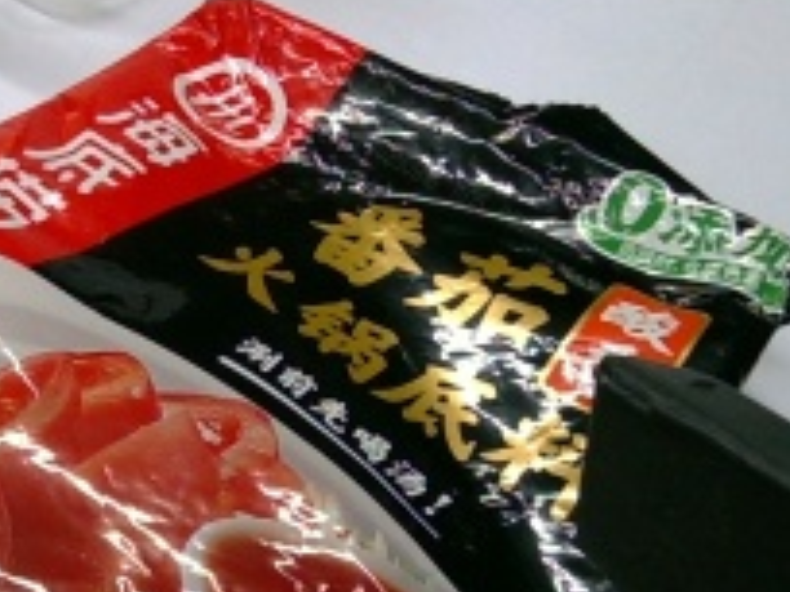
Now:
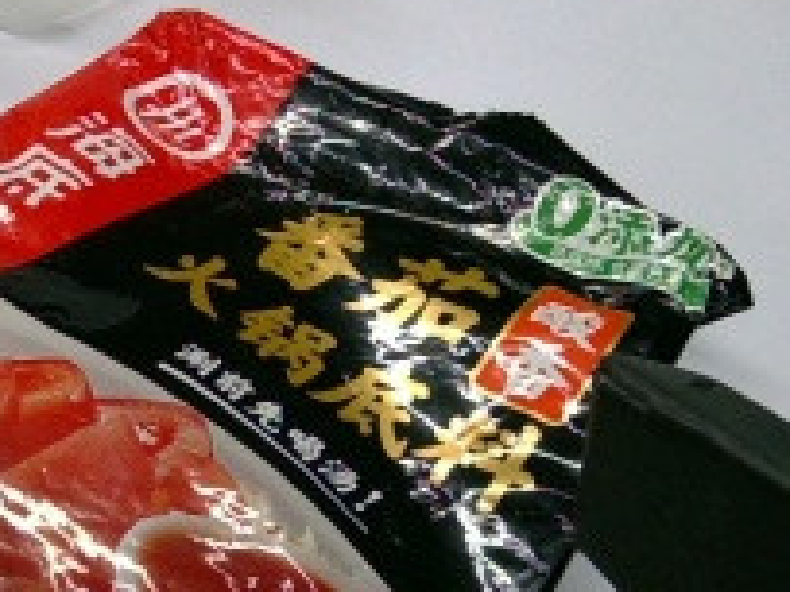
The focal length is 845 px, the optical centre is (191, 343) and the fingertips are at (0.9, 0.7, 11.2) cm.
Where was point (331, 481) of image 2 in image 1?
[399, 484]
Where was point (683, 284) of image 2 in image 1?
[761, 285]
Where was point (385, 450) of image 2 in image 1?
[452, 453]
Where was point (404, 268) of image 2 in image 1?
[467, 264]
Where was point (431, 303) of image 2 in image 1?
[497, 300]
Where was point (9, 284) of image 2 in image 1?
[65, 273]
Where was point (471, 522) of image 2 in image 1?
[544, 529]
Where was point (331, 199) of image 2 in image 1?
[388, 191]
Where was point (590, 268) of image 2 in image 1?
[662, 267]
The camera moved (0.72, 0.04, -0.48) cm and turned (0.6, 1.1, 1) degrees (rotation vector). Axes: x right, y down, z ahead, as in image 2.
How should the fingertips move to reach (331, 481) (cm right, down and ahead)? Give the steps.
In image 1: (399, 484)
Lens distortion: small
Corrected for the turn = (399, 484) rotated by (-0.6, -1.1, -1) degrees = (385, 489)
Disparity in x = 385 - 331 = 54 px
Pixels from centre = 385 - 191 = 194 px
Depth = (focal length * move right - pixels from centre * move ahead) / disparity = (845 * 0.72 - 194 * (-0.48)) / 54 = (608.4 - (-93.12)) / 54 = 701.52 / 54 = 13.0 cm
Right of the camera = (x - centre x) * depth / focal length = (331 - 191) * 13.0 / 845 = 2.2 cm
Down from the camera = (y - centre y) * depth / focal length = (481 - 343) * 13.0 / 845 = 2.1 cm
From the fingertips = (right, down, depth) - fingertips = (2.2, 2.1, 13.0) - (0.9, 0.7, 11.2) = (1.3, 1.4, 1.8) cm
Would closing now pinch that exact spot? no
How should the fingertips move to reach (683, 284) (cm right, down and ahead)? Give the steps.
In image 1: (761, 285)
Lens distortion: small
Corrected for the turn = (761, 285) rotated by (-0.6, -1.1, -1) degrees = (736, 285)
Disparity in x = 736 - 683 = 53 px
Pixels from centre = 736 - 191 = 545 px
Depth = (focal length * move right - pixels from centre * move ahead) / disparity = (845 * 0.72 - 545 * (-0.48)) / 53 = (608.4 - (-261.6)) / 53 = 870 / 53 = 16.4 cm
Right of the camera = (x - centre x) * depth / focal length = (683 - 191) * 16.4 / 845 = 9.5 cm
Down from the camera = (y - centre y) * depth / focal length = (284 - 343) * 16.4 / 845 = -1.1 cm
From the fingertips = (right, down, depth) - fingertips = (9.5, -1.1, 16.4) - (0.9, 0.7, 11.2) = (8.6, -1.8, 5.2) cm
Would closing now pinch that exact spot? no
